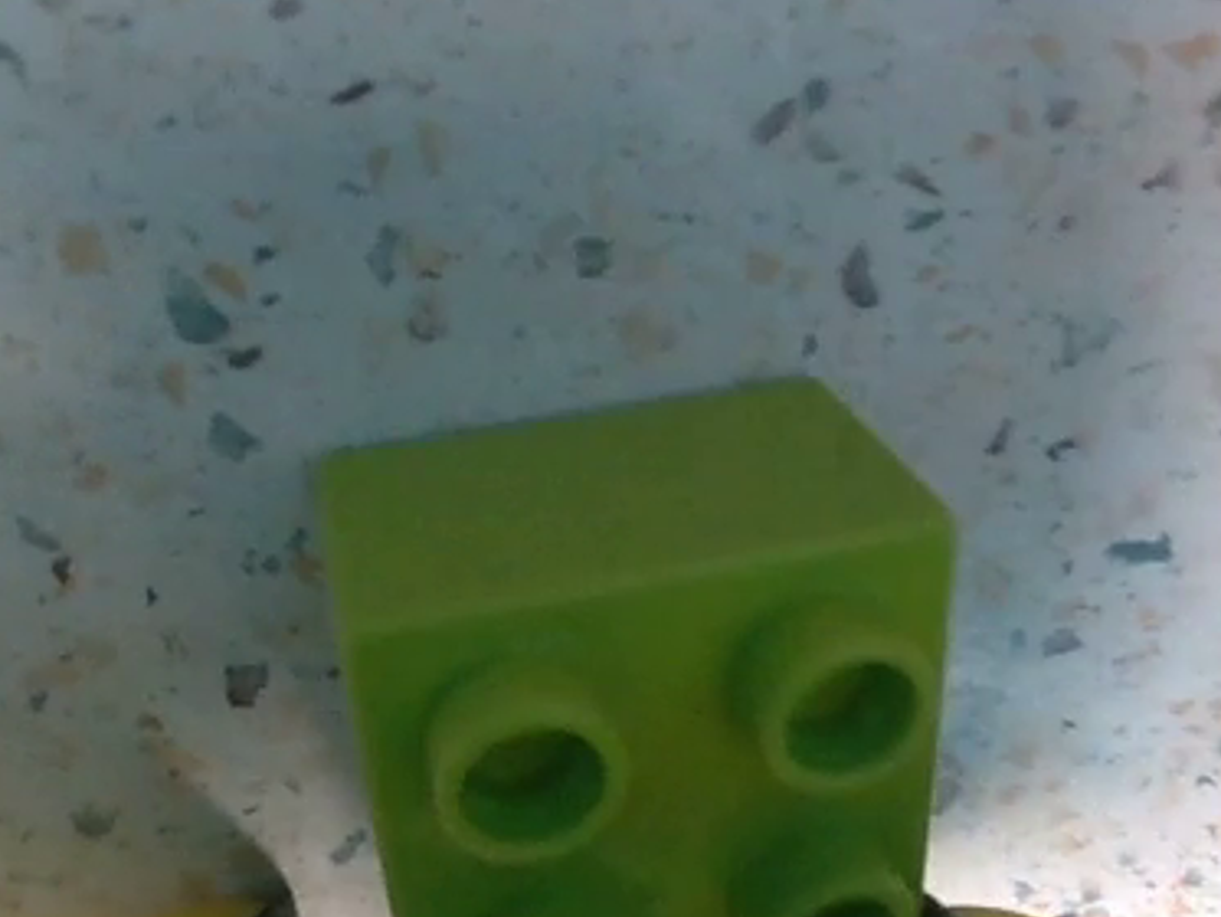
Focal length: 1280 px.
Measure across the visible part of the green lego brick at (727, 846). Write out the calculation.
Actual span: about 3.0 cm
Edges: (393, 900), (927, 815)
Span in the image = sqrt((927 - 393)^2 + (900 - 815)^2) = 541 px
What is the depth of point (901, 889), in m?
0.073
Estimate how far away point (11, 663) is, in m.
0.077
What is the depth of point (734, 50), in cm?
6.9
